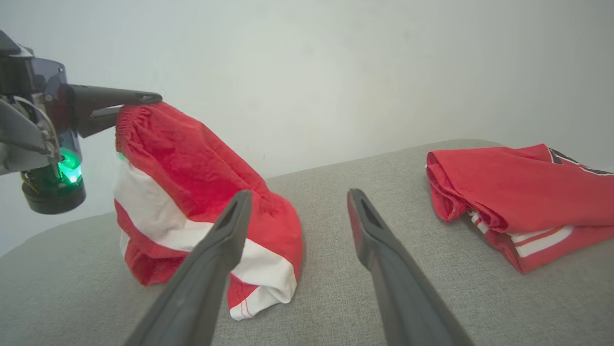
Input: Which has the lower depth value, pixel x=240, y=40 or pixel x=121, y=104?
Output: Pixel x=121, y=104
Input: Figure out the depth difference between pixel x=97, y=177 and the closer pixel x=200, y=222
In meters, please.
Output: ~0.426 m
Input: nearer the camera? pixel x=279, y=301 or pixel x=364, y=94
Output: Pixel x=279, y=301
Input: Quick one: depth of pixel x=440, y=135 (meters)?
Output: ~0.602 m
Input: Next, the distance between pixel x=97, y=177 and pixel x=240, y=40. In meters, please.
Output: ~0.548 m
